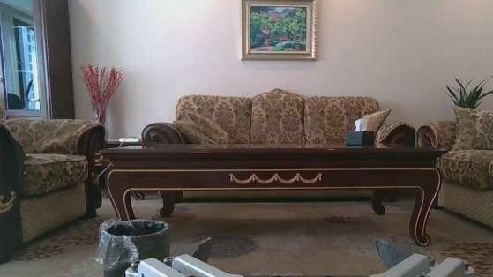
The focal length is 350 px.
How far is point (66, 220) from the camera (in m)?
2.04
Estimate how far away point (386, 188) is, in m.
1.73
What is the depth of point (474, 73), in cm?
373.0
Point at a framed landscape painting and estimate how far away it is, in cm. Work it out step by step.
Pixel: (277, 25)
Opposite edges: (242, 28), (315, 28)
Size in the image = 315 − 242 = 73 px
Physical size ≈ 75.9 cm
Distance from the camera = focal length × physical size ÷ size in the image = 350 × 75.9 ÷ 73 = 363.9 cm
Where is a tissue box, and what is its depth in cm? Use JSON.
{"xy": [355, 138], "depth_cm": 199.7}
